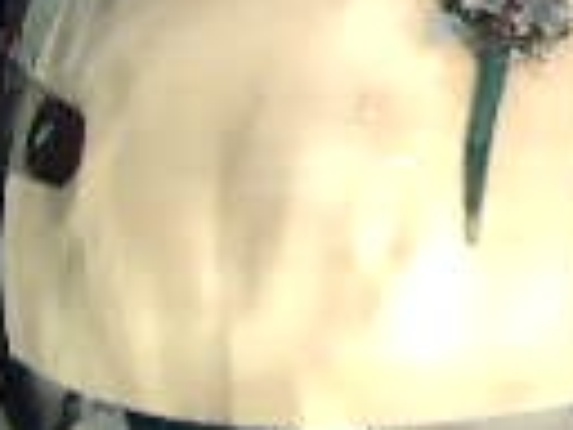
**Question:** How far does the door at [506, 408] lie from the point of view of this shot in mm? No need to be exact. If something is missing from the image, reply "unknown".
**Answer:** unknown

**Question:** Could you work out the distance between pixel [449, 374] and the table at [284, 221] in mm? No need to be exact. If something is missing from the image, reply "unknown".
**Answer:** 284 mm

